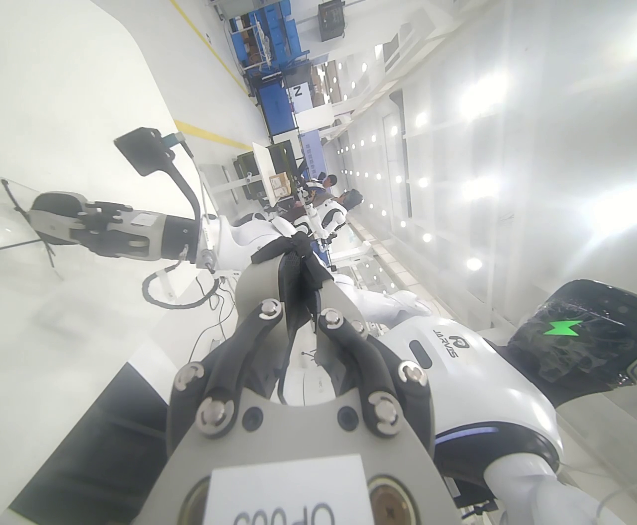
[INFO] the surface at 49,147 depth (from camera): 31.7 centimeters
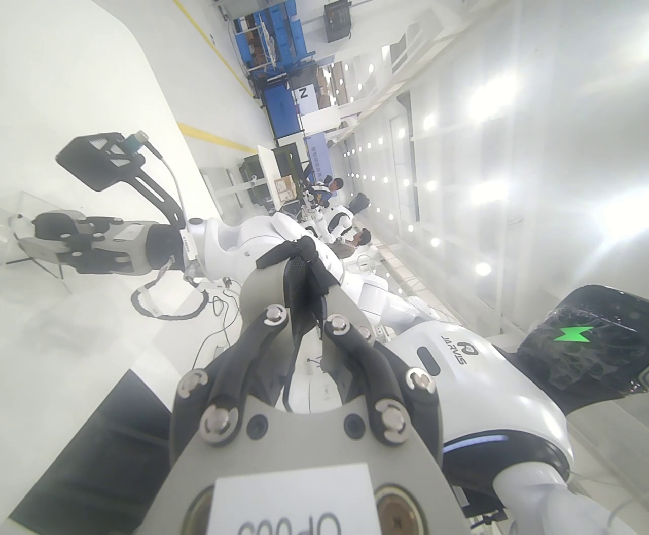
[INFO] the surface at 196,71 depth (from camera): 260.9 centimeters
